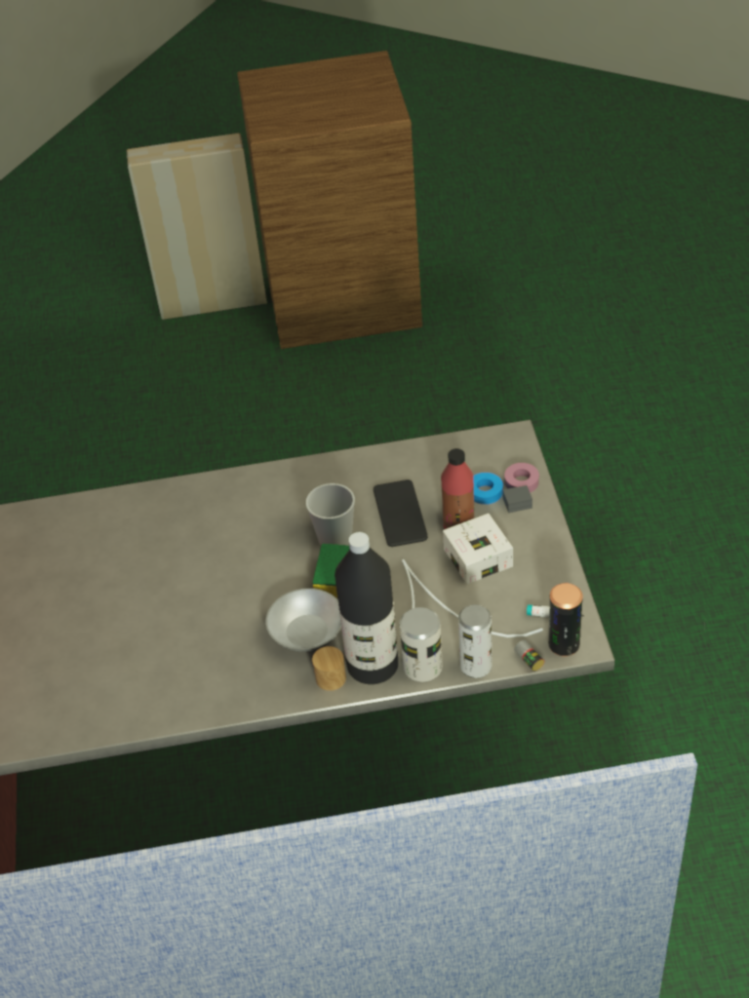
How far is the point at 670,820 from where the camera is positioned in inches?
83.64

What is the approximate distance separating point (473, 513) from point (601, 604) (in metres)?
0.931

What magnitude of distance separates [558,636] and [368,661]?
0.316 meters

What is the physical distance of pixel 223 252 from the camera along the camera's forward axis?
416.9 cm

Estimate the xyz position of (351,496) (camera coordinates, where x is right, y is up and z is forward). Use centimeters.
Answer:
(-4.1, 0.4, 258.8)

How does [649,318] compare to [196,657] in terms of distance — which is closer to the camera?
[196,657]

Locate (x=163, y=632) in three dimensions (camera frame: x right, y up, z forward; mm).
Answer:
(-367, -232, 2522)

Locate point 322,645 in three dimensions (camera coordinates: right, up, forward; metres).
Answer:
(-0.088, -0.247, 2.434)

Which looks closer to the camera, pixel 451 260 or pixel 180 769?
pixel 180 769

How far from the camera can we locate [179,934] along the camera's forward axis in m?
2.132

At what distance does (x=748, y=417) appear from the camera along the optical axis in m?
3.848

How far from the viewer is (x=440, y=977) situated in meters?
2.363

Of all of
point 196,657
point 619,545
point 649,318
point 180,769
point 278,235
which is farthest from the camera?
point 649,318

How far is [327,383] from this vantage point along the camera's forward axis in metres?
4.058

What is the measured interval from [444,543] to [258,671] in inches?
16.21

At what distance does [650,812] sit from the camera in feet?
6.888

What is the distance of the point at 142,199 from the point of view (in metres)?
4.001

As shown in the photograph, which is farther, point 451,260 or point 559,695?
point 451,260

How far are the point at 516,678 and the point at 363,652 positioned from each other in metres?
0.265

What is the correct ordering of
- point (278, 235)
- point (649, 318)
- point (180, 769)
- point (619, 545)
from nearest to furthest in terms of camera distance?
point (180, 769)
point (619, 545)
point (278, 235)
point (649, 318)

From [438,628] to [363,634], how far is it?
0.401ft

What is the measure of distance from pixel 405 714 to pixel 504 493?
792 mm

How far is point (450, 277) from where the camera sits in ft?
14.288
